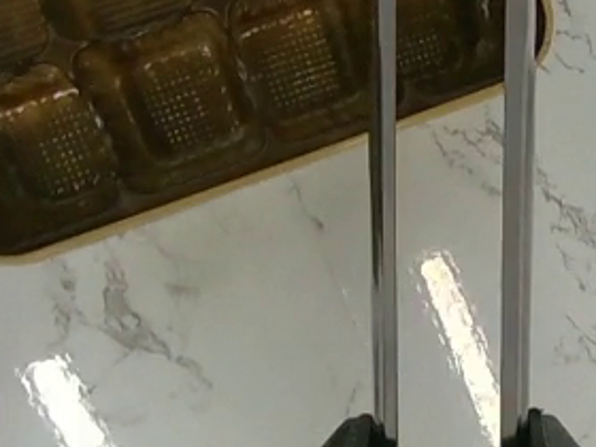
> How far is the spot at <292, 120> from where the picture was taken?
Around 289 millimeters
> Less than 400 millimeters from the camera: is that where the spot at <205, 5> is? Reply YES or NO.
YES
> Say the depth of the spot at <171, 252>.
Around 299 millimeters
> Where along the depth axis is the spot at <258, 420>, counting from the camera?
Around 304 millimeters
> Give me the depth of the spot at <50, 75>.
Around 265 millimeters
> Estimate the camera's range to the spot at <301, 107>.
Around 290 millimeters
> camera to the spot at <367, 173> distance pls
Around 302 millimeters
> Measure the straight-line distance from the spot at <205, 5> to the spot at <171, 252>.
Around 81 millimeters
